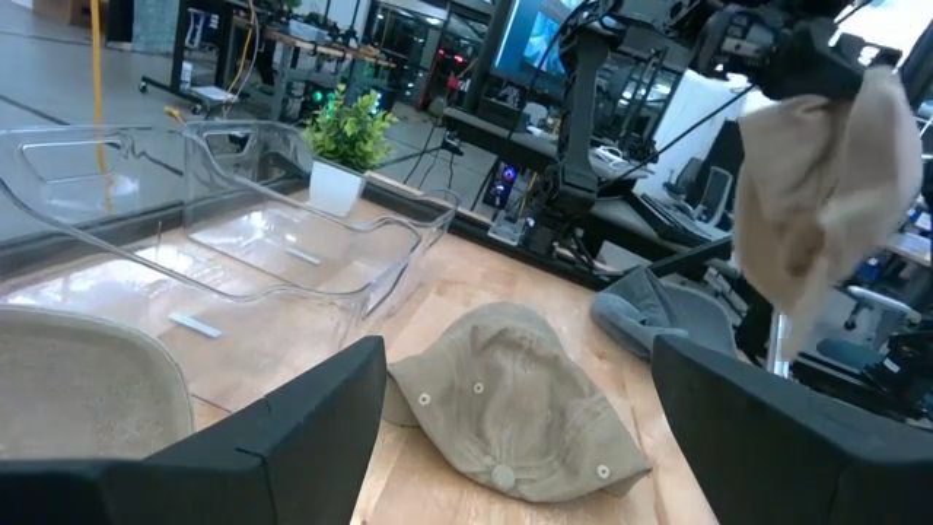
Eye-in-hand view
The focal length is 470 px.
fingertip advance needed to reach the hat at (506, 406): 0.17 m
EE vertical move in image to aim at the hat at (506, 406): down
